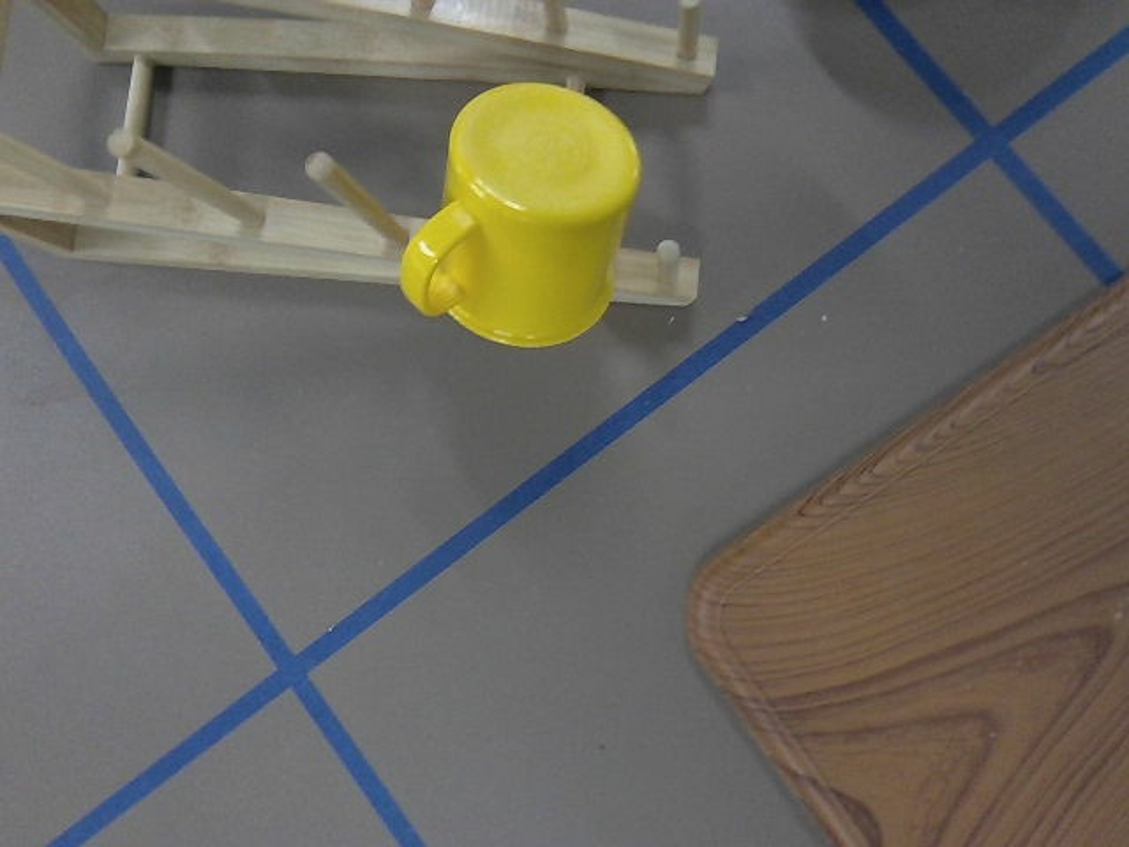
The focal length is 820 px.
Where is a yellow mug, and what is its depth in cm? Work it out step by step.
Pixel: (515, 256)
Edges: (484, 337), (576, 94)
Span in the image = √((576 − 484)² + (337 − 94)²) = 260 px
Actual span ≈ 9.3 cm
Distance from the camera = focal length × actual span ÷ span in the image = 820 × 9.3 ÷ 260 = 29.3 cm
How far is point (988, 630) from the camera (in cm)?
34.2
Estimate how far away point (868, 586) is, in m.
0.35
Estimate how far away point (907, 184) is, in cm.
36.7
